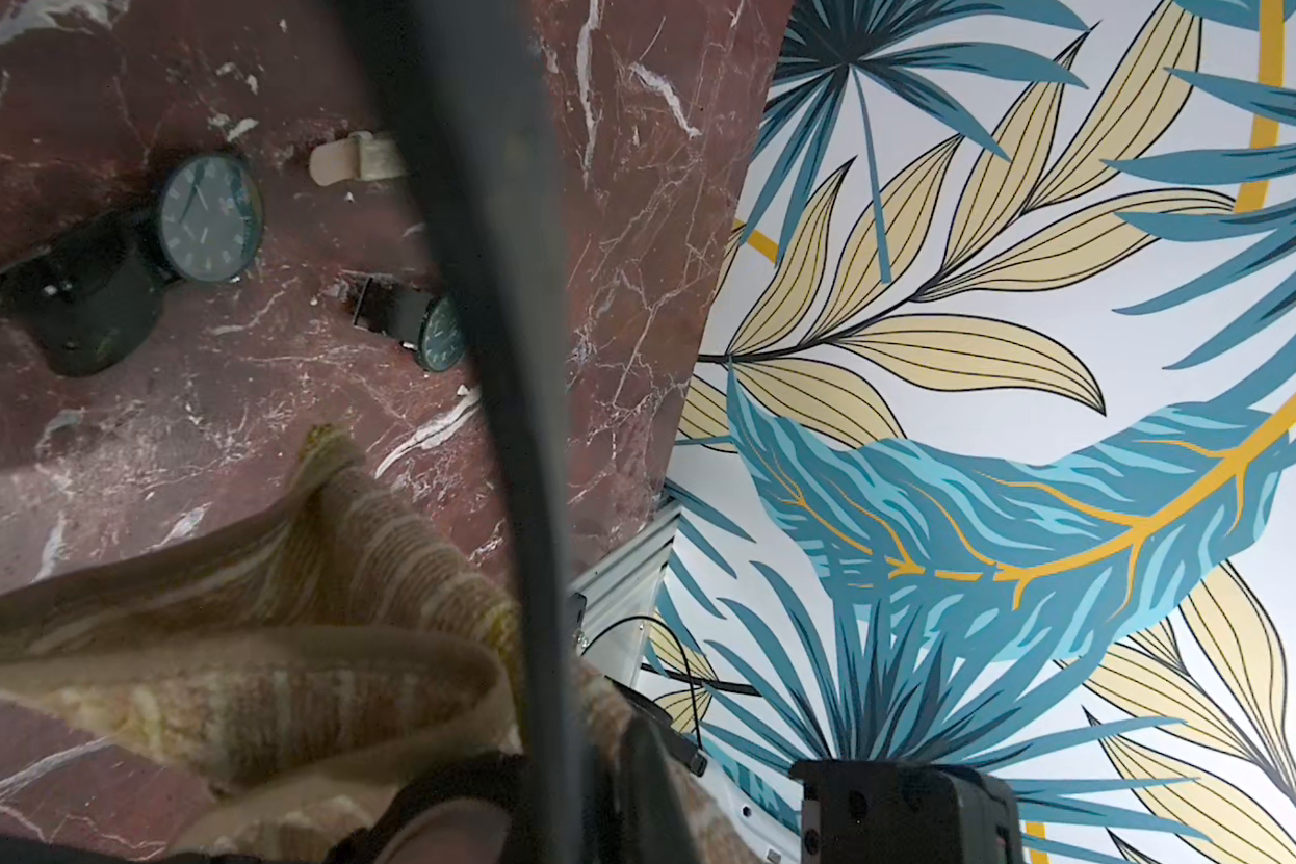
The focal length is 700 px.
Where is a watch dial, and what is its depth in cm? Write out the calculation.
Position in the image: (206, 220)
Edges: (158, 218), (260, 218)
Apparent span = 260 - 158 = 102 px
Actual span ≈ 3.3 cm
Depth = focal length · actual span / apparent span = 700 · 3.3 / 102 = 22.6 cm
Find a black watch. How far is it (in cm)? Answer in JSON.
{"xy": [414, 316], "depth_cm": 30.1}
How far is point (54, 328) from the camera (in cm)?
18.0
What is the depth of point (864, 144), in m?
0.664
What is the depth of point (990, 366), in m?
0.626
